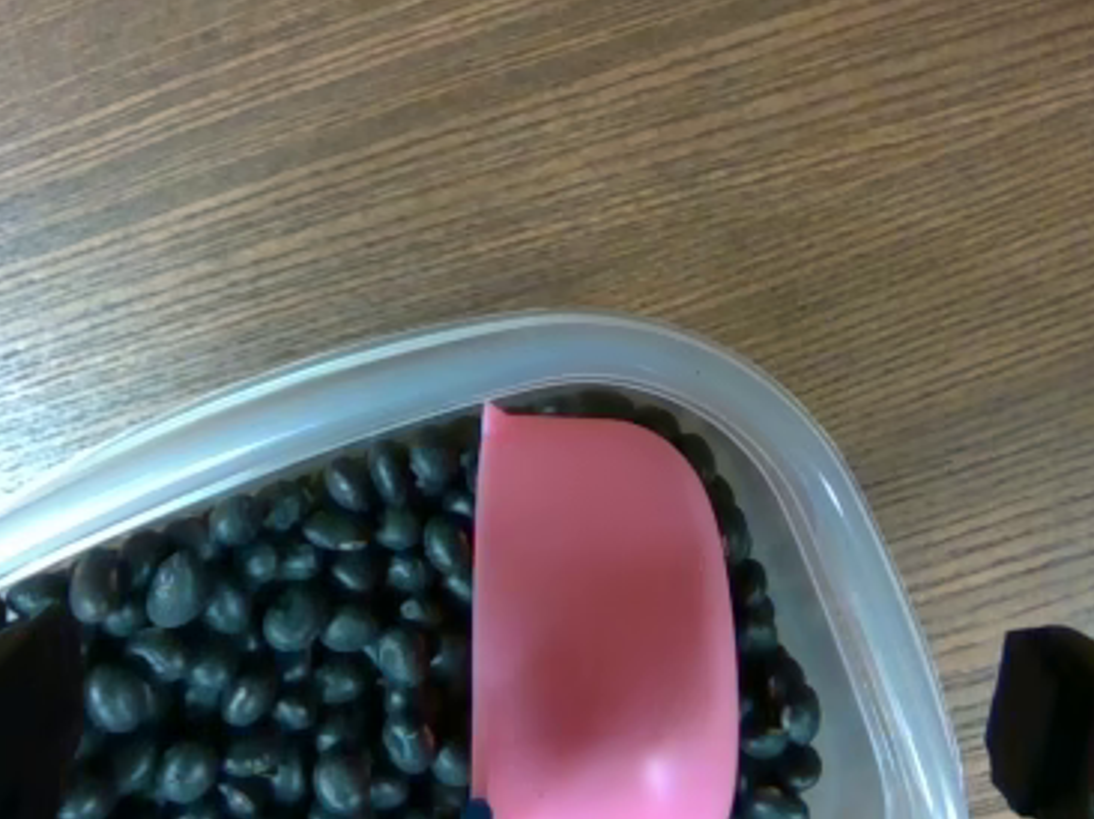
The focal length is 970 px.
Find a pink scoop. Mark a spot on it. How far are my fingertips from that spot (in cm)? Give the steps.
Where the fingertips would meet: pixel (550, 670), depth ≈ 9.5 cm
Pink scoop: pixel (605, 724), depth ≈ 12.8 cm
Ahead = object depth − fingertip depth = 12.8 − 9.5 = 3.3 cm
Right of the fingertips ≈ 0.7 cm
Down from the fingertips ≈ 1.9 cm
Straight-line distance = √(ahead² + right² + down²) = √(3.3² + 0.7² + 1.9²) = 3.9 cm
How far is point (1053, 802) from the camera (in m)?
0.088
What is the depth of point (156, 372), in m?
0.213
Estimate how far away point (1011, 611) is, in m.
0.201
